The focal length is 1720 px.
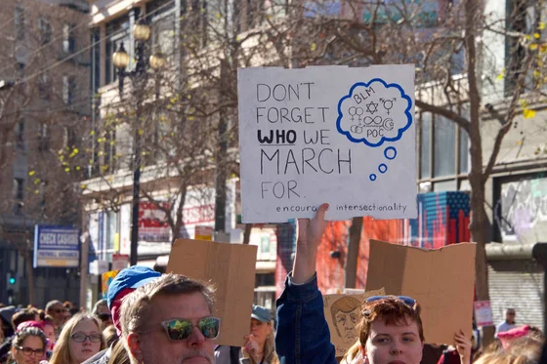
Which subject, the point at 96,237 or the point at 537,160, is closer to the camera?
the point at 537,160

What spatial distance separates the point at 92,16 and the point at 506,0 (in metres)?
29.3

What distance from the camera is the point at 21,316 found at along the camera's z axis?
64.1 ft

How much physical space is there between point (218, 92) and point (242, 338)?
68.5ft

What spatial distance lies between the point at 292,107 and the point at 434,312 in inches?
84.4

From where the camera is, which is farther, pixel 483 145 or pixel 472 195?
pixel 483 145

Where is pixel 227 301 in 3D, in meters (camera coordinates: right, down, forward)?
(-0.25, 0.65, 9.36)

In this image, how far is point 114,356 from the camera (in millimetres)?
6387

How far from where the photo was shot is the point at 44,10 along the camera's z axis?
67271mm

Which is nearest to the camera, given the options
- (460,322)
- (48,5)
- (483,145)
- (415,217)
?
(415,217)

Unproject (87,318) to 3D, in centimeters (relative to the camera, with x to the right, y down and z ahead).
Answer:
(-119, 87, 1100)

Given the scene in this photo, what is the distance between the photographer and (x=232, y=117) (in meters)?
31.6

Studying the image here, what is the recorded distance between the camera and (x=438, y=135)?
39226mm

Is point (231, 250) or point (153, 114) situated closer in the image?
point (231, 250)

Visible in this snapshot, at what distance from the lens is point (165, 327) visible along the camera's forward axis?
4.67 m

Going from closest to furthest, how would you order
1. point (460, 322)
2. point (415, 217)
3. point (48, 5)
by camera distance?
point (415, 217), point (460, 322), point (48, 5)

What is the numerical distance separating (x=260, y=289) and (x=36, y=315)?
1193 inches

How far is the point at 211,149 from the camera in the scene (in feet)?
114

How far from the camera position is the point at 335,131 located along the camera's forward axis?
24.2 feet

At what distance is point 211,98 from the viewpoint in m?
30.4

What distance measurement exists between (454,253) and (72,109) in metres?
61.7

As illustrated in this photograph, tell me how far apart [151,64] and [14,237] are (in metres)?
49.0

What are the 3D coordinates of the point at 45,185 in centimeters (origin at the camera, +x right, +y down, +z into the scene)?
(-883, 15, 6665)
